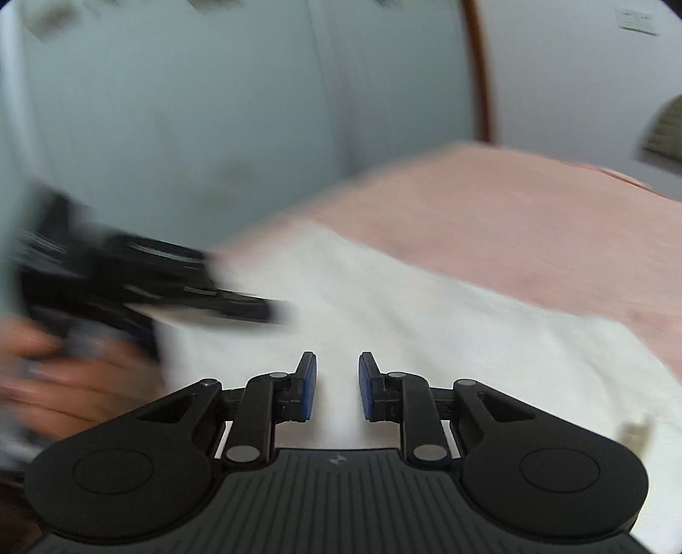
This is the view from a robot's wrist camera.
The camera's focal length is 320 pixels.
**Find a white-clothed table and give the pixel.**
I don't see a white-clothed table.

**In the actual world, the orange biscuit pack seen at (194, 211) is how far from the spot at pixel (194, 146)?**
I can't tell, because I don't see any orange biscuit pack.

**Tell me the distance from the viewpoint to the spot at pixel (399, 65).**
I'd say 34 inches.

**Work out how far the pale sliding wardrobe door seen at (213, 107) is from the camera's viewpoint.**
About 23 inches.

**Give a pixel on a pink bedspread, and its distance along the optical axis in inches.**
(533, 205), 15 inches

